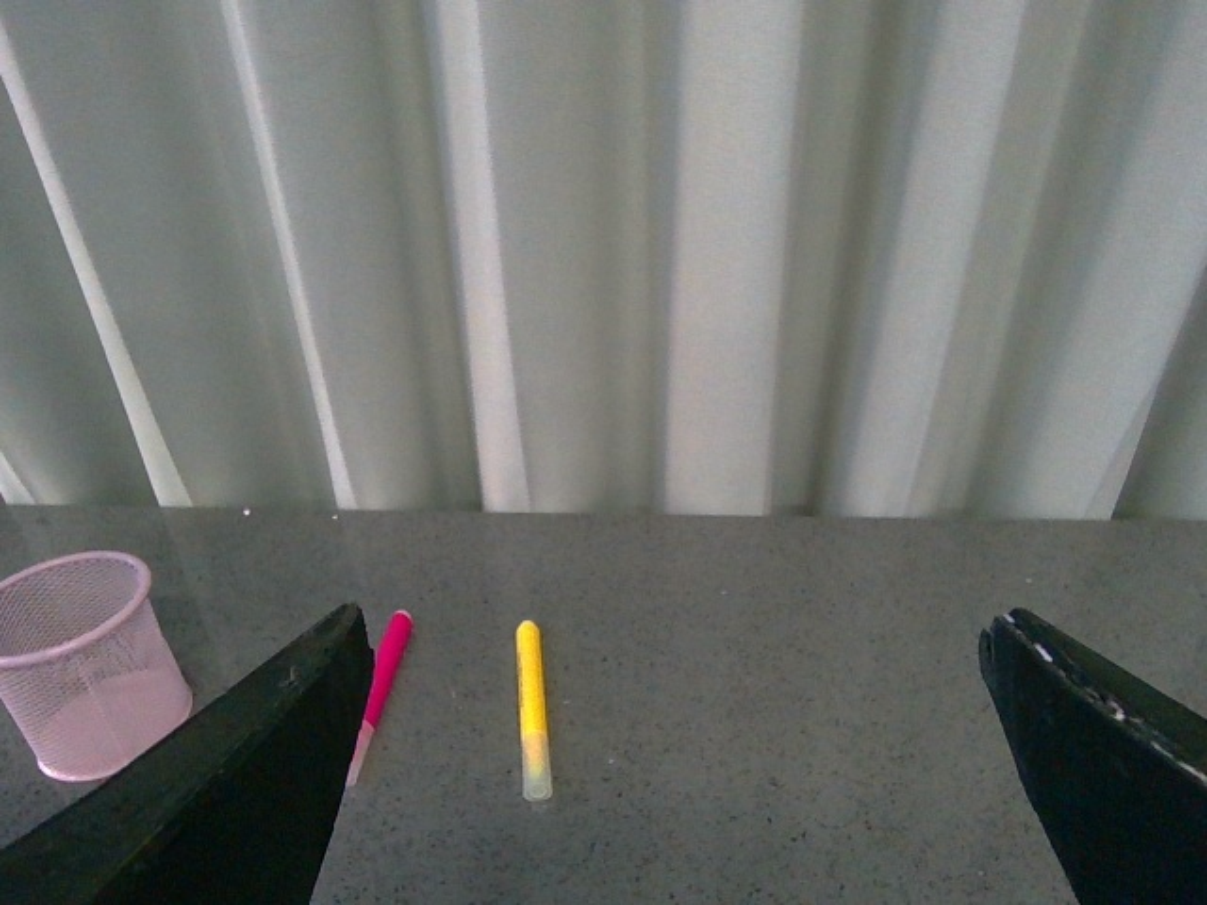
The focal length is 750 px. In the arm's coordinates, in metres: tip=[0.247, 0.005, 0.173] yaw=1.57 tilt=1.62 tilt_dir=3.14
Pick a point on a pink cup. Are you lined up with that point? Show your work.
Pink cup: at (76, 660)
Where the gripper would land if it went straight down: below the image
Gap right in the image ≈ -0.279 m
Gap up in the image ≈ 0.209 m
Image right, in the arm's axes = (cos(yaw), sin(yaw)) = (cos(1.57), sin(1.57)) = (0.001, 1.000)
Image up, in the arm's axes = (-sin(yaw), cos(yaw)) = (-1.000, 0.001)
Move = gap right * image right + gap up * image up = -0.279 * (0.001, 1.000) + 0.209 * (-1.000, 0.001) = (-0.209, -0.279) m
New position = tip + move = (0.247, 0.005) + (-0.209, -0.279) = (0.038, -0.274) m
Distance to move = sqrt((-0.209)^2 + (-0.279)^2) = 0.349 m
Lined up (within 0.02 m)? 0.349 >= 0.02, so no
